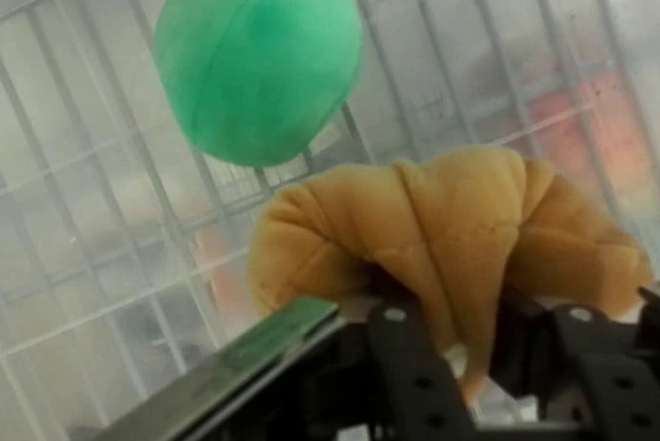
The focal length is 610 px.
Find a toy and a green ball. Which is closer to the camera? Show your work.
Toy: pixel (455, 212), depth ≈ 14.7 cm
Green ball: pixel (261, 51), depth ≈ 18.5 cm
Compare the depths: 14.7 < 18.5
Closer: toy
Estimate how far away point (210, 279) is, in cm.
25.5
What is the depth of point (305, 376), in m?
0.116
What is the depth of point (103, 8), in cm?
24.0
